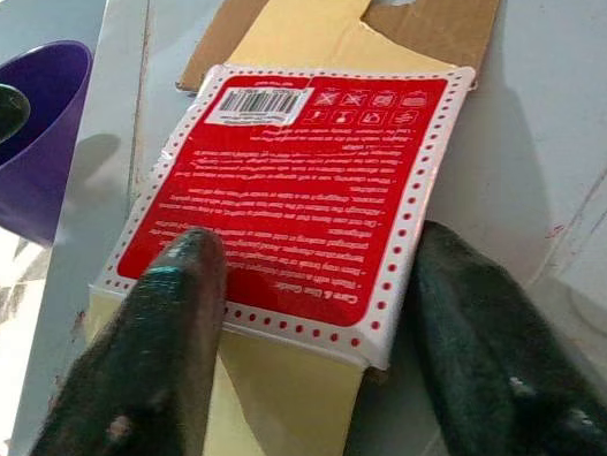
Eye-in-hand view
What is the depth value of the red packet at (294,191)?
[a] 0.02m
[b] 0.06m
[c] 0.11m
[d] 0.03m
c
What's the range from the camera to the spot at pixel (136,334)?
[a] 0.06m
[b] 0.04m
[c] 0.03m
a
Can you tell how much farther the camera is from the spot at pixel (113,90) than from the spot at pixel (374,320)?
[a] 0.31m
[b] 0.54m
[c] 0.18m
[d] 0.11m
d
